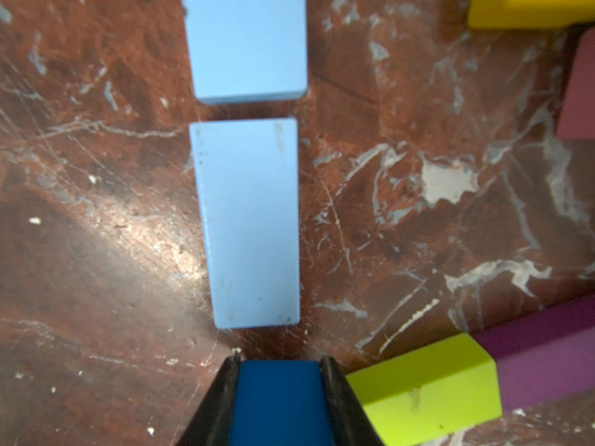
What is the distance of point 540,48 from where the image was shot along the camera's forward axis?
82mm

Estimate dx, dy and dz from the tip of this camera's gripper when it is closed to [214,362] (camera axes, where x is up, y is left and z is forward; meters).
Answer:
(-0.004, 0.029, 0.008)

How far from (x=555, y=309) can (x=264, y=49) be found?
143 mm

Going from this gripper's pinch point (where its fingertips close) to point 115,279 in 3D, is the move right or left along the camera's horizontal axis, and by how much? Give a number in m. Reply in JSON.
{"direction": "left", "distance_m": 0.061}

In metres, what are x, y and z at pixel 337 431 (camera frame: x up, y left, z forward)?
(-0.052, -0.010, 0.068)

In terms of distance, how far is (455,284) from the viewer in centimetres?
10.5

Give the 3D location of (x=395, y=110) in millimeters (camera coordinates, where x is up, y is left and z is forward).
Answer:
(34, -31, 83)

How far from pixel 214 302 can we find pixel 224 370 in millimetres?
23

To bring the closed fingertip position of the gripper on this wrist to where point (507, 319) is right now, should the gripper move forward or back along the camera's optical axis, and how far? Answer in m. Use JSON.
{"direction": "forward", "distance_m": 0.018}

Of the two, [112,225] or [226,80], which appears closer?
[226,80]

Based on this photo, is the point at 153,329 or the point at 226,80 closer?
the point at 226,80

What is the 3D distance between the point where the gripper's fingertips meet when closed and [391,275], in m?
0.053

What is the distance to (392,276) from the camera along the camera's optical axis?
0.330 ft

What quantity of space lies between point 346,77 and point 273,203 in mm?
43

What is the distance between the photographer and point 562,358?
0.102 metres

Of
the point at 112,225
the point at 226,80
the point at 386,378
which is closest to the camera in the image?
the point at 226,80

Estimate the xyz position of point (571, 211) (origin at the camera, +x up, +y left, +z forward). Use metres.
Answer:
(0.004, -0.101, 0.101)

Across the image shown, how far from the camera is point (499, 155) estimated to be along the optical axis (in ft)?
0.300

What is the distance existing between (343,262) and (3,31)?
0.122 metres

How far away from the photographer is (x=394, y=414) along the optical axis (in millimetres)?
101

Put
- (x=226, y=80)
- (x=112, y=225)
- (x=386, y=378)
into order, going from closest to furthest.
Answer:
1. (x=226, y=80)
2. (x=112, y=225)
3. (x=386, y=378)

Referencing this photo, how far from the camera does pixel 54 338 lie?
9.2cm

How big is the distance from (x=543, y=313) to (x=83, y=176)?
18.0 cm

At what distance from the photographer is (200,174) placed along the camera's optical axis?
0.067 m

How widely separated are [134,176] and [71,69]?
1.26 inches

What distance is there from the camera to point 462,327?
112 millimetres

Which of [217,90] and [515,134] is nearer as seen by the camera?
[217,90]
